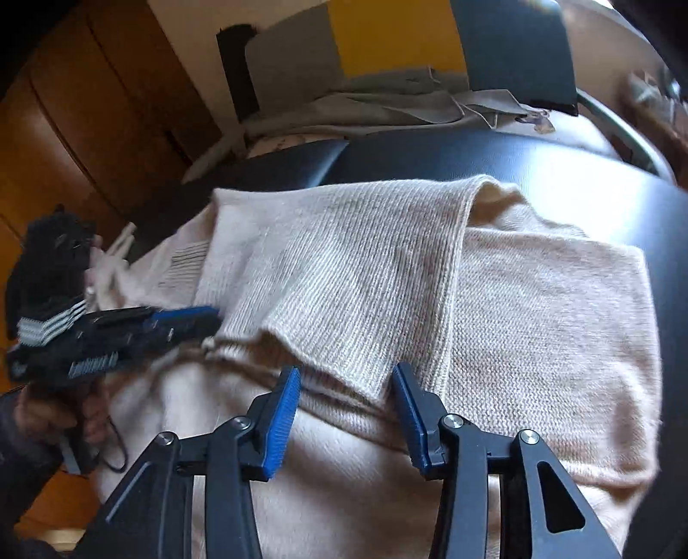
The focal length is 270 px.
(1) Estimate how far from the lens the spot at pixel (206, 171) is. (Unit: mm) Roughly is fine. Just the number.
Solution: 751
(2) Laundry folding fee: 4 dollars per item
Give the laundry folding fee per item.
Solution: 4 dollars
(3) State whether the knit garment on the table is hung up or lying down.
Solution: lying down
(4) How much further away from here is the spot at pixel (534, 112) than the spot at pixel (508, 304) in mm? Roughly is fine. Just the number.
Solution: 322
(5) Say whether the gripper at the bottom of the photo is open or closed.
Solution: open
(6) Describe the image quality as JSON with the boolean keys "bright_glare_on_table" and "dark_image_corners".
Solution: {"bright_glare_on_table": true, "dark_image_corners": true}
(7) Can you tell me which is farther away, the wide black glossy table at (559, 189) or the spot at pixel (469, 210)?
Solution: wide black glossy table at (559, 189)
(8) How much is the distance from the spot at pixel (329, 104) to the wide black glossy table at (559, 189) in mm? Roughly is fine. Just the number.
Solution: 682
